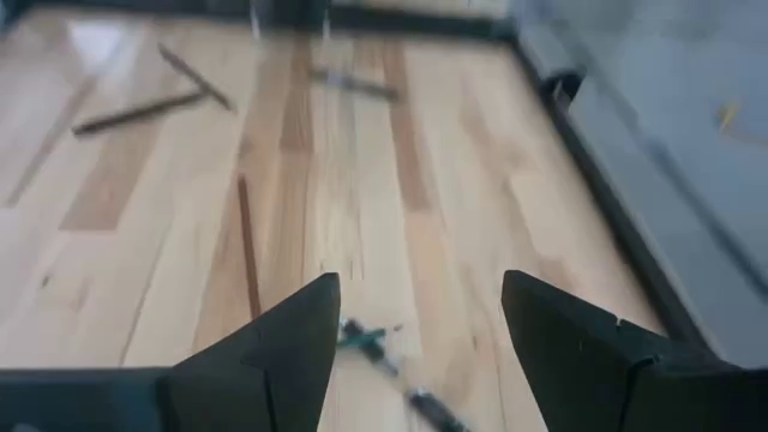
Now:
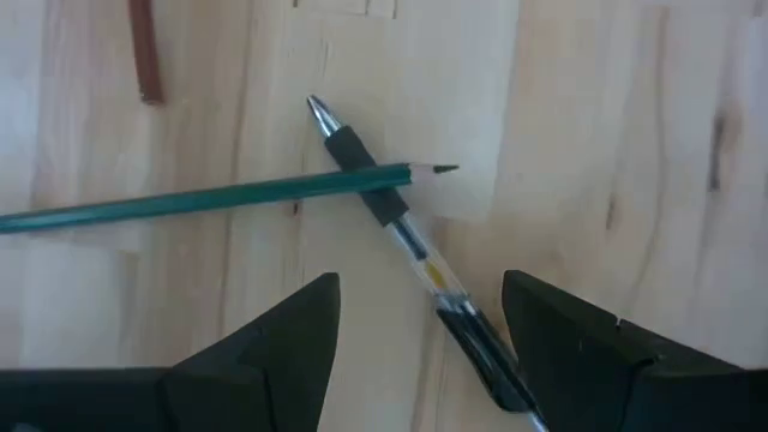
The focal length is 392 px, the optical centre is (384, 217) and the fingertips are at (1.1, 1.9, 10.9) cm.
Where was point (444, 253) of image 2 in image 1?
[406, 370]
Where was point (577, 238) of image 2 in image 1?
[464, 356]
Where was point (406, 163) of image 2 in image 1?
[380, 327]
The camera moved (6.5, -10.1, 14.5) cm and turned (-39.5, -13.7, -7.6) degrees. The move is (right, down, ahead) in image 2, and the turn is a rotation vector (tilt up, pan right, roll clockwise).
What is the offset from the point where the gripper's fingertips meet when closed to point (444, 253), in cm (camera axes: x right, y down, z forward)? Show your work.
Same point in image 1: (406, 370)
Lens distortion: small
Without the rotation = (406, 370) rotated by (39.5, 13.7, 7.6) degrees = (503, 97)
Parallax in y = 97 - 253 = -156 px
Pixels from centre = 97 - 217 = -120 px
Depth = (focal length × move down - pixels from centre × move ahead) / parallax = (392 × (-10.1) - (-120) × 14.5) / (-156) = (-3959.2 - (-1740)) / (-156) = -2219.2 / (-156) = 14.2 cm
Right of the camera = (x - centre x) × depth / focal length = (444 - 384) × 14.2 / 392 = 2.2 cm
Down from the camera = (y - centre y) × depth / focal length = (253 - 217) × 14.2 / 392 = 1.3 cm
Offset = (right, down, depth) - fingertips = (2.2, 1.3, 14.2) - (1.1, 1.9, 10.9) = (1.1, -0.6, 3.3) cm
Is that point where the fingertips would close? no
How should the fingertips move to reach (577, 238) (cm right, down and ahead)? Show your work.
Same point in image 1: (464, 356)
Lens distortion: small
Without the rotation = (464, 356) rotated by (39.5, 13.7, 7.6) degrees = (569, 91)
Parallax in y = 91 - 238 = -147 px
Pixels from centre = 91 - 217 = -126 px
Depth = (focal length × move down - pixels from centre × move ahead) / parallax = (392 × (-10.1) - (-126) × 14.5) / (-147) = (-3959.2 - (-1827)) / (-147) = -2132.2 / (-147) = 14.5 cm
Right of the camera = (x - centre x) × depth / focal length = (577 - 384) × 14.5 / 392 = 7.1 cm
Down from the camera = (y - centre y) × depth / focal length = (238 - 217) × 14.5 / 392 = 0.8 cm
Offset = (right, down, depth) - fingertips = (7.1, 0.8, 14.5) - (1.1, 1.9, 10.9) = (6.0, -1.1, 3.6) cm
Is that point where the fingertips would close? no
